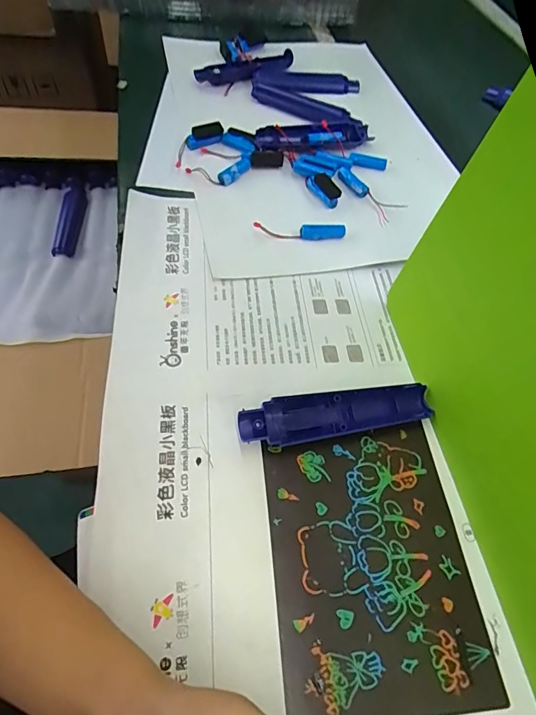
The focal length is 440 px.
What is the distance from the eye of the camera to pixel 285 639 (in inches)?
11.52

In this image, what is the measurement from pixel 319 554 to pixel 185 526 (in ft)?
0.330

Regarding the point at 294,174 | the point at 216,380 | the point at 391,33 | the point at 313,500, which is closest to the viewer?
the point at 313,500

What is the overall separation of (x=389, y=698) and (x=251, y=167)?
529 millimetres

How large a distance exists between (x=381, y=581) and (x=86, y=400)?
1.186 ft

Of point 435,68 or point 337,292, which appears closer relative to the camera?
point 337,292

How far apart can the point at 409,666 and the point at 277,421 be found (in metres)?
0.188

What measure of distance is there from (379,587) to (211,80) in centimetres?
63.2

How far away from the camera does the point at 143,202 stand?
49.6 centimetres

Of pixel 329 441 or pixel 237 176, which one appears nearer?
pixel 329 441

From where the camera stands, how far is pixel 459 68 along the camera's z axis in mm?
1043

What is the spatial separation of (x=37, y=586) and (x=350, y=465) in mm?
234

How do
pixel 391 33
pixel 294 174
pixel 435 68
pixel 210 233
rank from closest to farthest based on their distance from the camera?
1. pixel 210 233
2. pixel 294 174
3. pixel 391 33
4. pixel 435 68

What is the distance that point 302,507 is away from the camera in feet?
1.125

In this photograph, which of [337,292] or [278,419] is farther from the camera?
[337,292]

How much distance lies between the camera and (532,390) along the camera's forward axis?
1.248ft

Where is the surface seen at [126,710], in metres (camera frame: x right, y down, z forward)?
(-0.071, 0.177, 0.224)

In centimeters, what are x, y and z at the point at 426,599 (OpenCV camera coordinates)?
(11.3, 17.2, 31.6)

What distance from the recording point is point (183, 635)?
0.947ft

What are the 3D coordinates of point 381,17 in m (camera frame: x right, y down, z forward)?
(0.210, -0.629, 0.822)

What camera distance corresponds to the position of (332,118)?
579 mm

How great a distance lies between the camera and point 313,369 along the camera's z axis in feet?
1.349

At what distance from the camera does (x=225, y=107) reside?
61.5 centimetres
